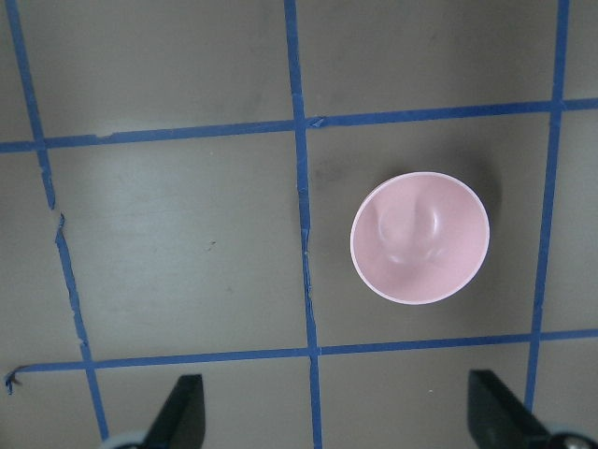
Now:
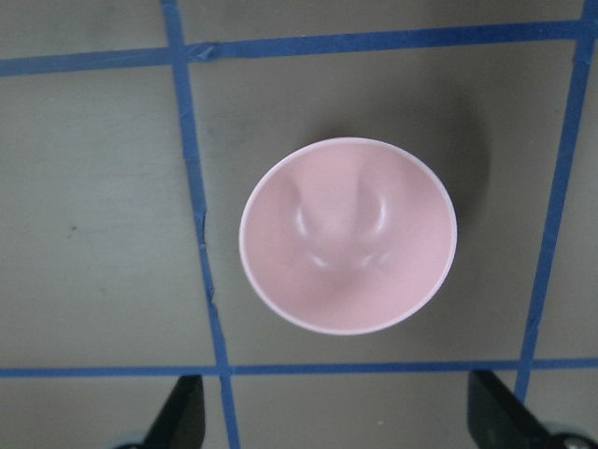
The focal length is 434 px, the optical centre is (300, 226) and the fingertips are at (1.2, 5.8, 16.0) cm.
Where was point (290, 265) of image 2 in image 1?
[372, 261]
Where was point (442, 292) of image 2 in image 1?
[478, 276]
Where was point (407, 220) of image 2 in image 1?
[453, 227]
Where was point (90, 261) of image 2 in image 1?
[222, 267]
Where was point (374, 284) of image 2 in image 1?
[430, 272]
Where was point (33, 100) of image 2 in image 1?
[198, 154]
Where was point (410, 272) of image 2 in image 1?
[457, 262]
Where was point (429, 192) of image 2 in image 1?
[469, 205]
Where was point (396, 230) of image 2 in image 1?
[444, 234]
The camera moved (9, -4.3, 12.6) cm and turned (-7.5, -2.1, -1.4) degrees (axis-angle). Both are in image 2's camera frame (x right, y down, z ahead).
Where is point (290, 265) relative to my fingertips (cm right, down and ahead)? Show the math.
In image 1: (372, 261)
Lens distortion: small
Corrected for the turn = (372, 261) rotated by (7.5, 2.1, 1.4) degrees = (388, 206)
Parallax in x = 388 - 290 = 98 px
Pixels from centre = 388 - 300 = 88 px
Depth = (focal length × move right - pixels from centre × move ahead) / parallax = (434 × 9 - 88 × 12.6) / 98 = (3906 - 1108.8) / 98 = 2797.2 / 98 = 28.5 cm
Right of the camera = (x - centre x) × depth / focal length = (290 - 300) × 28.5 / 434 = -0.7 cm
Down from the camera = (y - centre y) × depth / focal length = (265 - 226) × 28.5 / 434 = 2.6 cm
From the fingertips = (right, down, depth) - fingertips = (-0.7, 2.6, 28.5) - (1.2, 5.8, 16.0) = (-1.9, -3.2, 12.5) cm
Would the fingertips close on that exact spot? no
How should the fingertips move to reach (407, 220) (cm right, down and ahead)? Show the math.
In image 1: (453, 227)
Lens distortion: small
Corrected for the turn = (453, 227) rotated by (7.5, 2.1, 1.4) degrees = (473, 174)
Parallax in x = 473 - 407 = 66 px
Pixels from centre = 473 - 300 = 173 px
Depth = (focal length × move right - pixels from centre × move ahead) / parallax = (434 × 9 - 173 × 12.6) / 66 = (3906 - 2179.8) / 66 = 1726.2 / 66 = 26.2 cm
Right of the camera = (x - centre x) × depth / focal length = (407 - 300) × 26.2 / 434 = 6.5 cm
Down from the camera = (y - centre y) × depth / focal length = (220 - 226) × 26.2 / 434 = -0.4 cm
From the fingertips = (right, down, depth) - fingertips = (6.5, -0.4, 26.2) - (1.2, 5.8, 16.0) = (5.3, -6.2, 10.2) cm
Would the fingertips close on that exact spot? no
